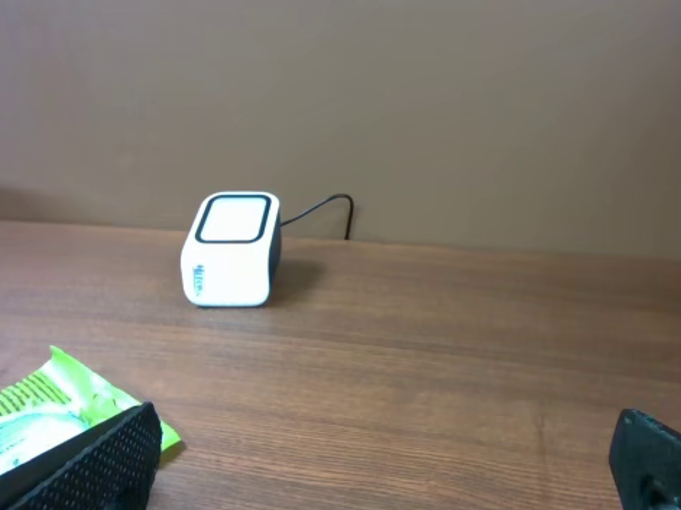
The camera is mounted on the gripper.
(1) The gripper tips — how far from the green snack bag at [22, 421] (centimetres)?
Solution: 29.4 centimeters
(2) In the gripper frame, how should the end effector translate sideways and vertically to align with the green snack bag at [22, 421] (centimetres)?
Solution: 22.0 centimeters to the left; 13.4 centimeters down
